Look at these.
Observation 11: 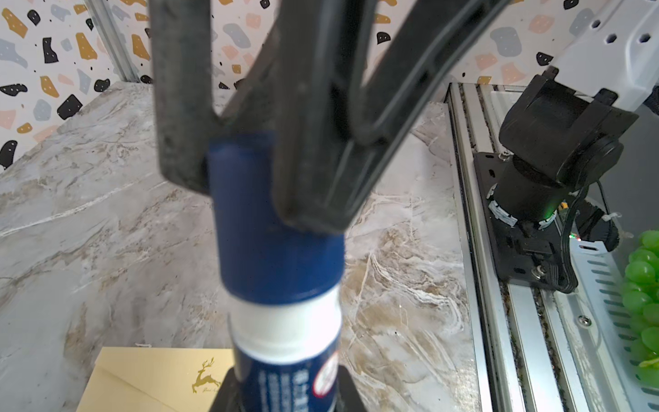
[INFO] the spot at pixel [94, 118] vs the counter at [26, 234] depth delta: 185 mm.
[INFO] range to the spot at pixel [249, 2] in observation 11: 577 mm.
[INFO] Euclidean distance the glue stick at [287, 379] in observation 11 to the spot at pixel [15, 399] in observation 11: 358 mm.
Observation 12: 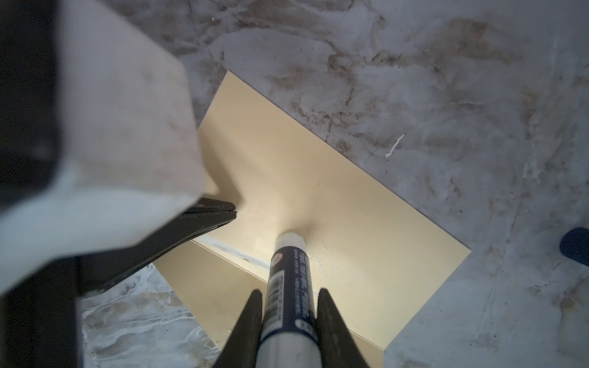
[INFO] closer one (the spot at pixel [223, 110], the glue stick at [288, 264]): The glue stick at [288, 264].
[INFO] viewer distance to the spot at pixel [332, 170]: 146 mm.
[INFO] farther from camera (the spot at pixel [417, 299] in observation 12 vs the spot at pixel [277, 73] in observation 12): The spot at pixel [417, 299] in observation 12.
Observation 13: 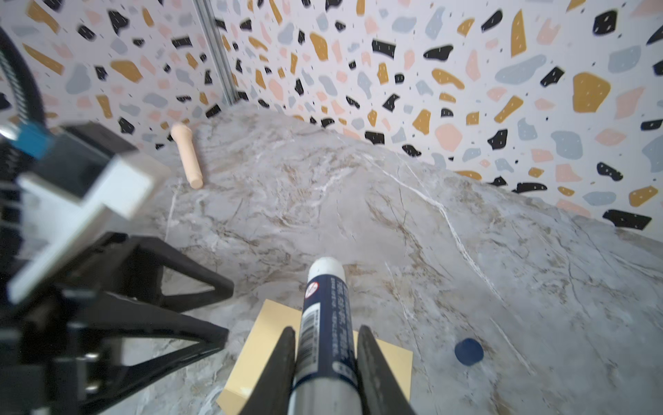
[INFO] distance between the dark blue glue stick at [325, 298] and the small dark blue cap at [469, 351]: 278 mm.
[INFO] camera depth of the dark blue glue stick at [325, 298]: 112 mm.
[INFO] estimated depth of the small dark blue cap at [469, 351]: 285 mm.
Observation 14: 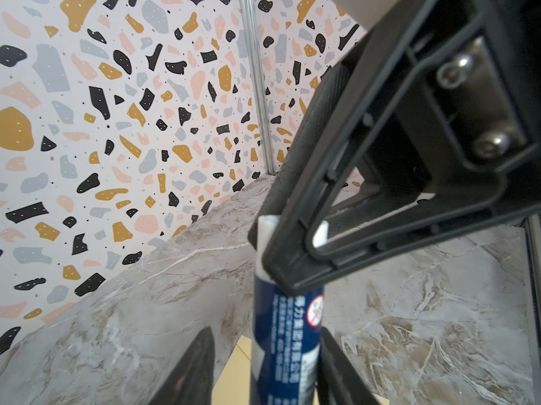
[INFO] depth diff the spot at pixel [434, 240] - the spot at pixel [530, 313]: -270 mm.
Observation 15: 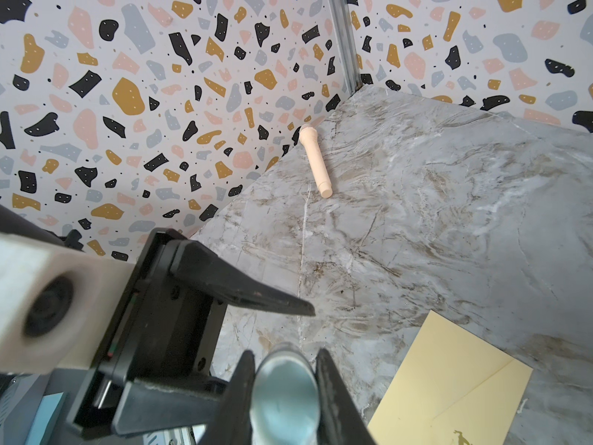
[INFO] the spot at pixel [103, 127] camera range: 508 mm.
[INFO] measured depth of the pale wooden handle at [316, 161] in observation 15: 584 mm.
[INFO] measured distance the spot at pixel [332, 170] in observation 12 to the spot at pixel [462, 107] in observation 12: 96 mm.
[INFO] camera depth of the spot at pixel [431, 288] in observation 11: 334 mm.
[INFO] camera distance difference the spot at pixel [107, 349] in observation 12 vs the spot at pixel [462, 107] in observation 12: 35 mm.
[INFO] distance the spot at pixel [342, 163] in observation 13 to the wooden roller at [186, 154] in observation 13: 373 mm.
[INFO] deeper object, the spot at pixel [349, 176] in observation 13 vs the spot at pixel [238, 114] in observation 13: The spot at pixel [238, 114] in observation 13.
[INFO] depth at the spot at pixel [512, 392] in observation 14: 272 mm.
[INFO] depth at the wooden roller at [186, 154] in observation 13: 556 mm.
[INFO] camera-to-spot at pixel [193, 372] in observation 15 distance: 154 mm.
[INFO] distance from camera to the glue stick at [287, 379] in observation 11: 57 mm.
